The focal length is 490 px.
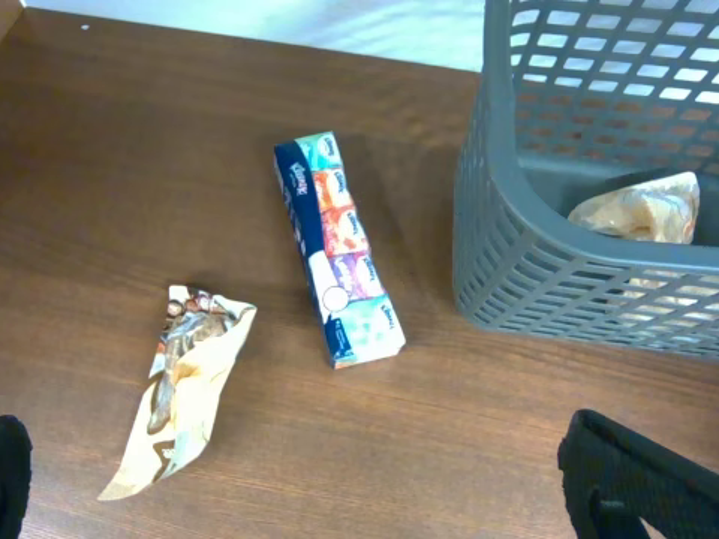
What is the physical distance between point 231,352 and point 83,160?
1.139 feet

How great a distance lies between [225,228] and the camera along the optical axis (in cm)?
57.4

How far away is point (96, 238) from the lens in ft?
1.816

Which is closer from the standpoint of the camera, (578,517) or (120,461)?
(578,517)

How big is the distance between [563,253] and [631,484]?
0.246m

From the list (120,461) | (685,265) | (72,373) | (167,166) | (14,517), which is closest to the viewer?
(14,517)

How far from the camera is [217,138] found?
0.629m

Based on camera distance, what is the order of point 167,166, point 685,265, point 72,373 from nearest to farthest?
point 685,265
point 72,373
point 167,166

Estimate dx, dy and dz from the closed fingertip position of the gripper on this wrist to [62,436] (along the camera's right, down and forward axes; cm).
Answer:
(-4.6, -0.3, -0.9)

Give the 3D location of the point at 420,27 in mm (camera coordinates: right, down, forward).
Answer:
(81, -327, 664)

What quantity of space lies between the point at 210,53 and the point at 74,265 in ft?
1.202

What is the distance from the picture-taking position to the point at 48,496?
0.266 feet

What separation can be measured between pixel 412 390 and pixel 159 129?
18.21 inches

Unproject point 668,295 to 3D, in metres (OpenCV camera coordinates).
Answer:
(0.211, 0.018, 0.349)

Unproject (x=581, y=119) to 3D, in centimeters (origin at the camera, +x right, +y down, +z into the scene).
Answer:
(24.7, -16.8, 56.3)

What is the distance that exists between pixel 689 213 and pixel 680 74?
0.147 m

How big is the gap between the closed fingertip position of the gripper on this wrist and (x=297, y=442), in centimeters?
41.5

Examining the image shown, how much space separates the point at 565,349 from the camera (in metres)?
0.548

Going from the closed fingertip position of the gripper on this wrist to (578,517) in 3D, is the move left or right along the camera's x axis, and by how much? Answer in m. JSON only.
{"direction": "right", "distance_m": 0.050}

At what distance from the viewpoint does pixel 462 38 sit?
66.9 cm

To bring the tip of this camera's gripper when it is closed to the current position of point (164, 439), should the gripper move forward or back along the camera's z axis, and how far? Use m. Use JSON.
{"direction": "forward", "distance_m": 0.323}

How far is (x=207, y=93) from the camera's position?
660mm

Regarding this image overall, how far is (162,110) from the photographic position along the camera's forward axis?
64.2 centimetres

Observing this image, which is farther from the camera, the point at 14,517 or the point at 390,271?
the point at 390,271

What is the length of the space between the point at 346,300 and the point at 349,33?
414mm

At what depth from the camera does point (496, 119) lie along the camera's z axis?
0.310 m
